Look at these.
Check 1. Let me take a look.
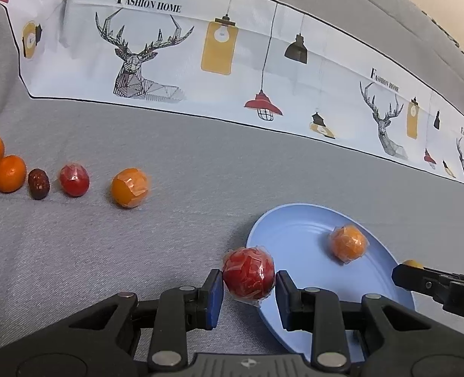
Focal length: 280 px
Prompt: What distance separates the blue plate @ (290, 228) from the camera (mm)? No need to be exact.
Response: 300

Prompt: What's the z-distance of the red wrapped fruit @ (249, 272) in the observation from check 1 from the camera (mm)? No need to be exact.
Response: 143

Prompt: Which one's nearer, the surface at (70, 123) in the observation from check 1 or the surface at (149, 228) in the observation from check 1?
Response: surface at (149, 228) in the observation from check 1

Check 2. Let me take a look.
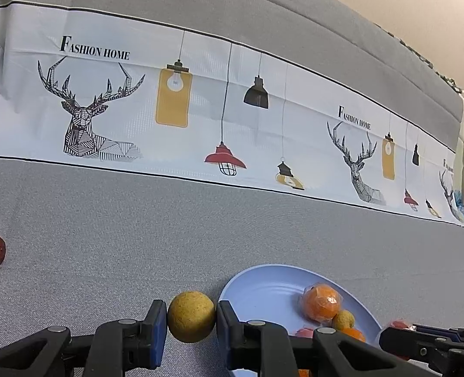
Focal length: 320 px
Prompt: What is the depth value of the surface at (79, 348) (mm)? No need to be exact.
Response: 81

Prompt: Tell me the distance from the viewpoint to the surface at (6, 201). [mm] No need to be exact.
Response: 302

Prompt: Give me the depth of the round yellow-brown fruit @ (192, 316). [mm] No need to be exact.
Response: 131

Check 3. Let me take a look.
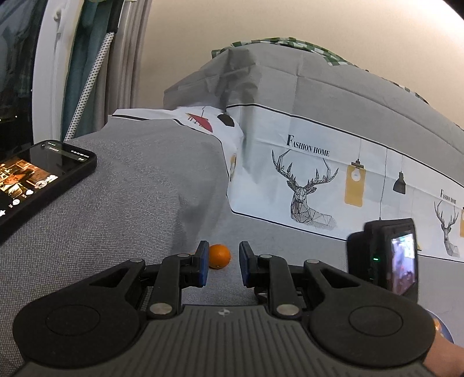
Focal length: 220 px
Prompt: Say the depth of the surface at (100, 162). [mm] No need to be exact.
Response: 176

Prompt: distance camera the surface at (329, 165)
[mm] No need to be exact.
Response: 536

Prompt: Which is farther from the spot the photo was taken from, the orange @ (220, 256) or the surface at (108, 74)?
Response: surface at (108, 74)

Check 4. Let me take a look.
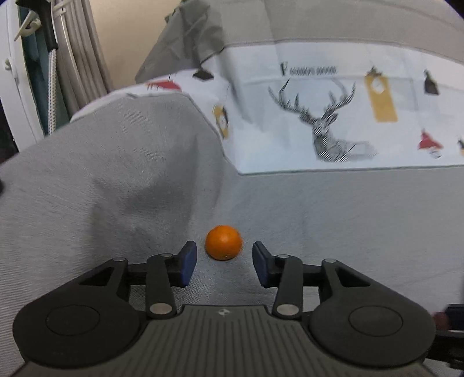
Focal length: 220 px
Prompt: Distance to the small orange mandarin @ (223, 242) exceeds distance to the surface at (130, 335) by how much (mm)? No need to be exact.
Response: 172

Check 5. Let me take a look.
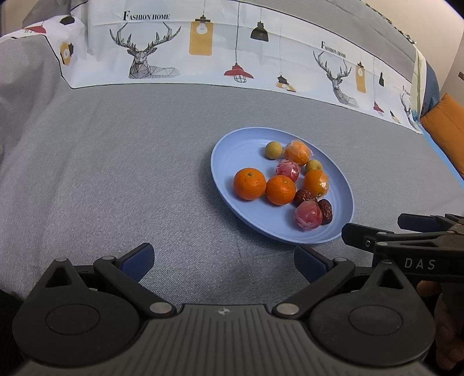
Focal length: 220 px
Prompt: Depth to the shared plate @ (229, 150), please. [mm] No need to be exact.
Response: 291

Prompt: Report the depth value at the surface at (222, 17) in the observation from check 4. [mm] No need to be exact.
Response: 361

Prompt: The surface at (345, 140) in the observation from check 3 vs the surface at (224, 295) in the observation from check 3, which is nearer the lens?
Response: surface at (224, 295) in the observation from check 3

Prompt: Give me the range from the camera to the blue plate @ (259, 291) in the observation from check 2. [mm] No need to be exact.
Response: 324

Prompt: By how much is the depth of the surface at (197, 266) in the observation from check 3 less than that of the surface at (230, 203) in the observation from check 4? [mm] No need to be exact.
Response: 192

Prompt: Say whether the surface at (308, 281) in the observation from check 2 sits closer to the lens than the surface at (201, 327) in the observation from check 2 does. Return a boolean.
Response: False

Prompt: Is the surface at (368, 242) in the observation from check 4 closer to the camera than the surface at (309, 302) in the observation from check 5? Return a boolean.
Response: False

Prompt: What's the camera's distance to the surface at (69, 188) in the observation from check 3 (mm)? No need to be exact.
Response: 135

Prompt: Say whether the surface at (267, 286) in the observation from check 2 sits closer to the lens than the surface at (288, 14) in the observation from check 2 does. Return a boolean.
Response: True

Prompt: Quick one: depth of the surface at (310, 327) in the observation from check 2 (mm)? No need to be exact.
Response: 308

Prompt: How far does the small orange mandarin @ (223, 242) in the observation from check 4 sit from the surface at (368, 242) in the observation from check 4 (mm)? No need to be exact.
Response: 164

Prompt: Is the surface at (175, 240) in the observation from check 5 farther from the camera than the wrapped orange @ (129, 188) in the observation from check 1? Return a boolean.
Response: False

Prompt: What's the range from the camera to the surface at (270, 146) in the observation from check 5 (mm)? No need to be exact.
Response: 304

